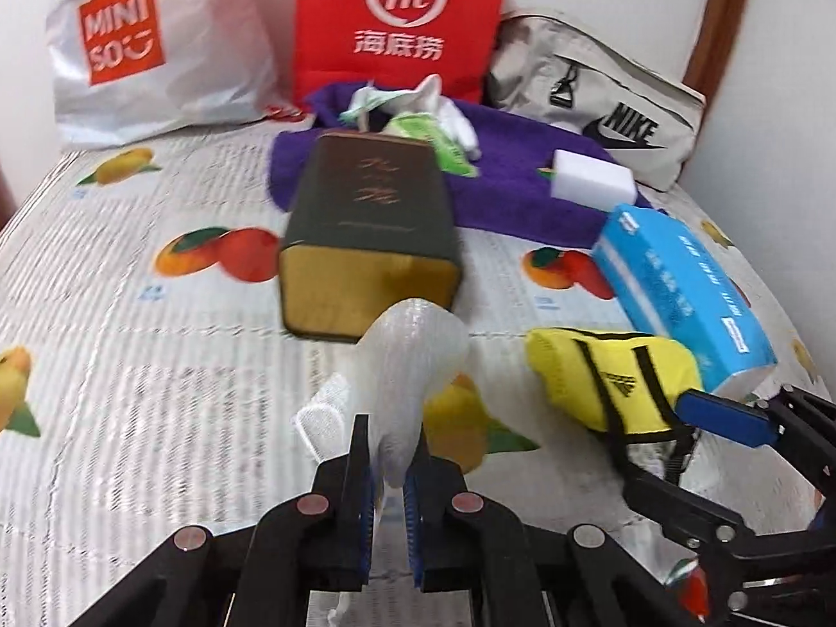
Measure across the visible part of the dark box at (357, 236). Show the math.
True size ≈ 7.6 cm
Endpoints: (284, 232), (461, 243)
Size in pixels = √((461 - 284)² + (243 - 232)²) = 177 px
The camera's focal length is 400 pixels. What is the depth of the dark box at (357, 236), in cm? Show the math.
Distance from the camera = focal length × true size / size in pixels = 400 × 7.6 / 177 = 17.2 cm
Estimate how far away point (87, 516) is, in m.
0.117
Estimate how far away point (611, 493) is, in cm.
16.2
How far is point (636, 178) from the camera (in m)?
0.452
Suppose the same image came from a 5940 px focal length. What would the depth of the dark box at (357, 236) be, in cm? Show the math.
Distance from the camera = focal length × true size / size in pixels = 5940 × 7.6 / 177 = 255.1 cm
